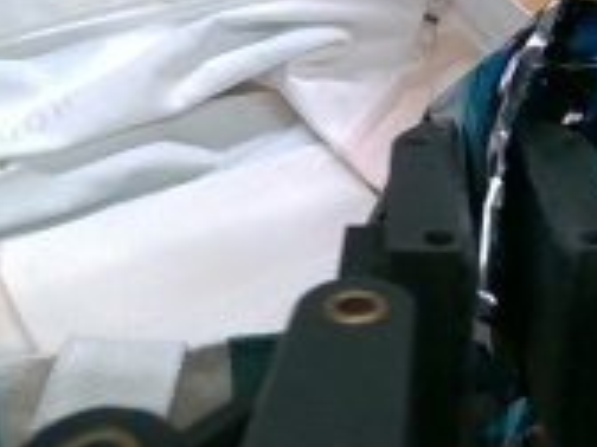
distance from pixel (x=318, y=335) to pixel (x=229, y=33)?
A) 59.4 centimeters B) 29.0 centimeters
B)
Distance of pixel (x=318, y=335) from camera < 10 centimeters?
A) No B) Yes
B)
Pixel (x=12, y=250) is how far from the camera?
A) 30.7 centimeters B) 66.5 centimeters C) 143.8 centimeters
A)
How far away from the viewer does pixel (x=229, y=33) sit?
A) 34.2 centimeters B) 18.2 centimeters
A)
